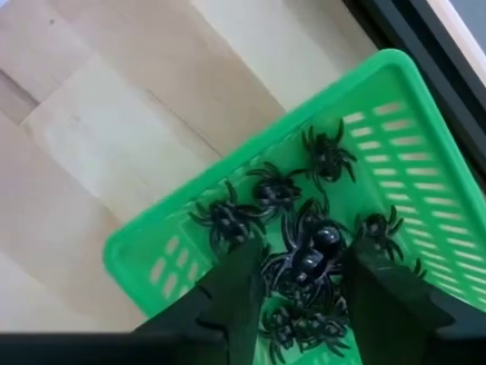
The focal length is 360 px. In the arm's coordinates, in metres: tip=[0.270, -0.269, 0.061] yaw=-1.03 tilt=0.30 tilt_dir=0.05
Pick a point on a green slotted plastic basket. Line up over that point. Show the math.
Green slotted plastic basket: at (427, 167)
Going straight down, the gripper lands at: (277, 228)
Gap right in the picture ≈ 0.050 m
Gap up in the picture ≈ 0.028 m
Picture right, in the arm's axes = (cos(yaw), sin(yaw)) = (cos(-1.03), sin(-1.03)) = (0.515, -0.857)
Picture up, in the arm's axes = (-sin(yaw), cos(yaw)) = (0.857, 0.515)
Move = gap right * picture right + gap up * picture up = 0.050 * (0.515, -0.857) + 0.028 * (0.857, 0.515) = (0.050, -0.028) m
Goal = tip + move = (0.270, -0.269) + (0.050, -0.028) = (0.320, -0.297) m
Distance to move = sqrt(0.050^2 + (-0.028)^2) = 0.057 m
Lined up before the move (within 0.02 m)? 0.057 >= 0.02, so no
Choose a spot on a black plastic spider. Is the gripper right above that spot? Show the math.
Black plastic spider: at (308, 258)
Going straight down, the gripper lands at: (277, 228)
Gap right in the picture ≈ 0.015 m
Gap up in the picture ≈ -0.015 m
Picture right, in the arm's axes = (cos(yaw), sin(yaw)) = (cos(-1.03), sin(-1.03)) = (0.515, -0.857)
Picture up, in the arm's axes = (-sin(yaw), cos(yaw)) = (0.857, 0.515)
Move = gap right * picture right + gap up * picture up = 0.015 * (0.515, -0.857) + (-0.015) * (0.857, 0.515) = (-0.005, -0.021) m
Goal = tip + move = (0.270, -0.269) + (-0.005, -0.021) = (0.265, -0.290) m
Distance to move = sqrt((-0.005)^2 + (-0.021)^2) = 0.022 m
Lined up (within 0.02 m)? 0.022 >= 0.02, so no
